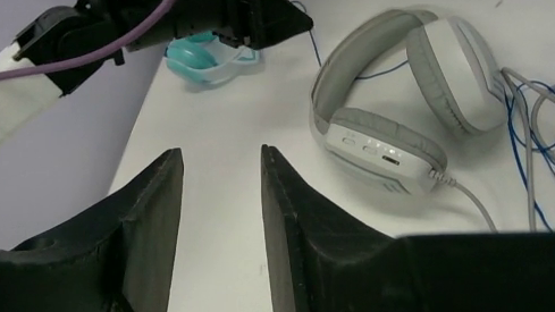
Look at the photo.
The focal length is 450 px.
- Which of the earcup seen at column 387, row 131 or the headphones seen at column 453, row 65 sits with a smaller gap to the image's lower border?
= the earcup
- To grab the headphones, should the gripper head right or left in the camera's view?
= right
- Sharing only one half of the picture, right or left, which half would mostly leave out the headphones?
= left
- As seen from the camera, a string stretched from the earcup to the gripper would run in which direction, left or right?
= left
